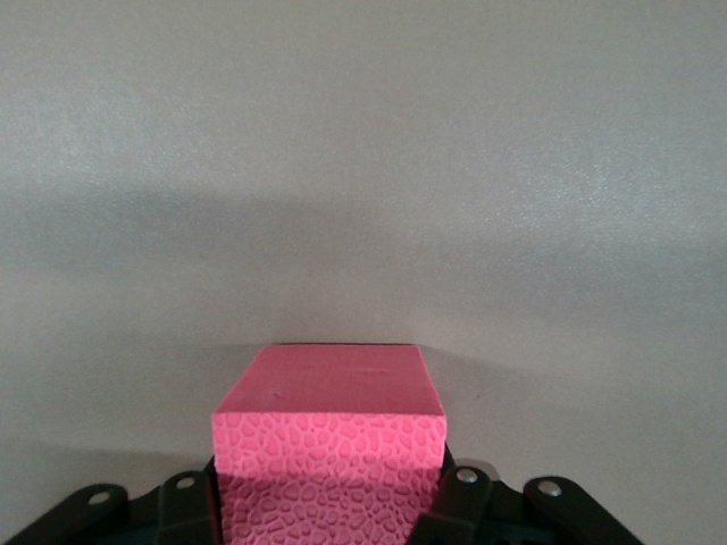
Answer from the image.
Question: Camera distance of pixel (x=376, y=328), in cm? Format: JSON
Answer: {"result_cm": 17.5}

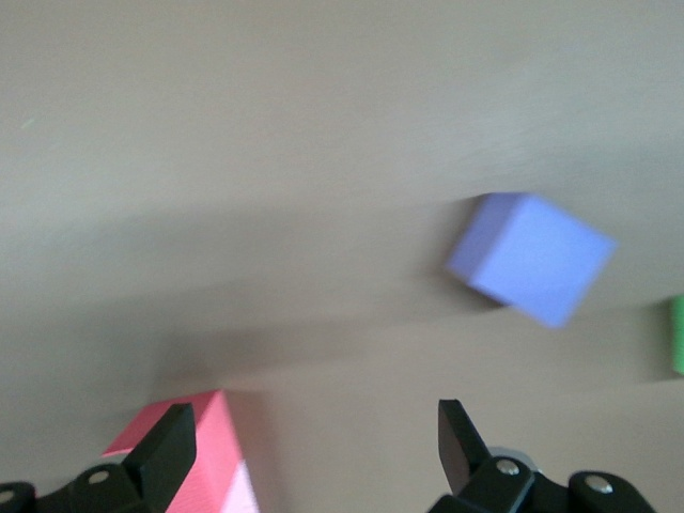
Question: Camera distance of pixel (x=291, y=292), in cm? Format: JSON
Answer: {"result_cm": 29.9}

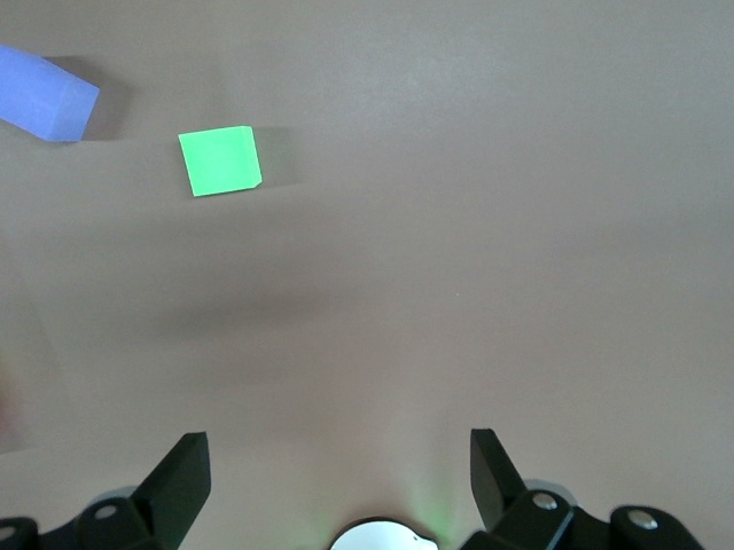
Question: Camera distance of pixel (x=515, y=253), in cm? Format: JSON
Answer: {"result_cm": 55.1}

